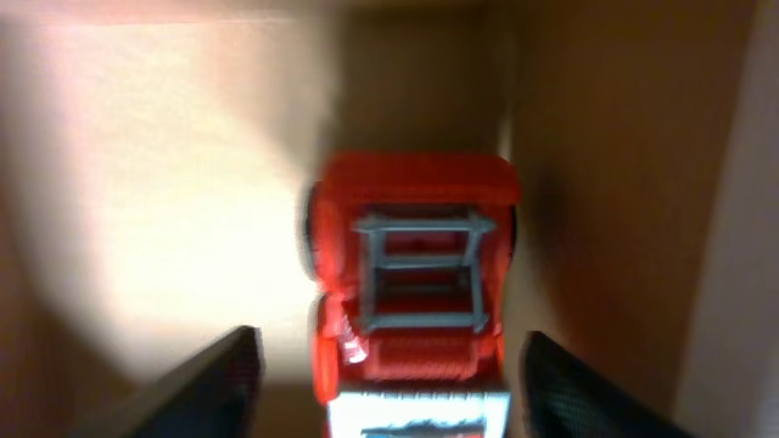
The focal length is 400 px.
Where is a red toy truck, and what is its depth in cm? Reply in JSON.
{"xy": [412, 217], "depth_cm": 8.8}
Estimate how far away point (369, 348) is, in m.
0.09
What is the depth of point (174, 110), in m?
0.13
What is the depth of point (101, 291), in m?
0.15
